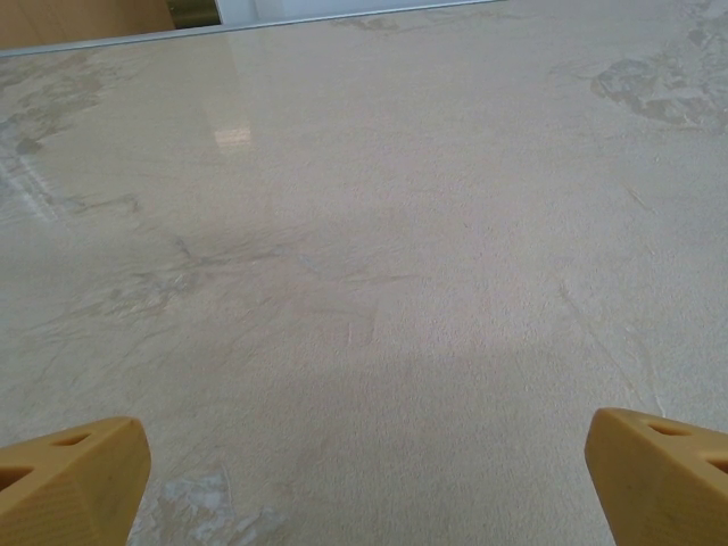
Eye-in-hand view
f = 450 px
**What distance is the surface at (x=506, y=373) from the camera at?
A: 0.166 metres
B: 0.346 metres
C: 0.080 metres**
A

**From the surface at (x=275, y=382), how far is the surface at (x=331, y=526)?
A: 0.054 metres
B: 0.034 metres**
A

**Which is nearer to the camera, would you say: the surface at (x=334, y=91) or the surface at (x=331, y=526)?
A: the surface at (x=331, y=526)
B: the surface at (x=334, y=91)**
A

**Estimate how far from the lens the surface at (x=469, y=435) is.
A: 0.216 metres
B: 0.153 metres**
B

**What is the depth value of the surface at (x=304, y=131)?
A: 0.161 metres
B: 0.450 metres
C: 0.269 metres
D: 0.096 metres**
C

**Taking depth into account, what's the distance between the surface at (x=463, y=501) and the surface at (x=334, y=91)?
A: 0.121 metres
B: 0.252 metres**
B

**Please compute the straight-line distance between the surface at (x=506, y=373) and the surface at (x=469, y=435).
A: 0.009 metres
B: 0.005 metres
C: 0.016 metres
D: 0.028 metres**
D

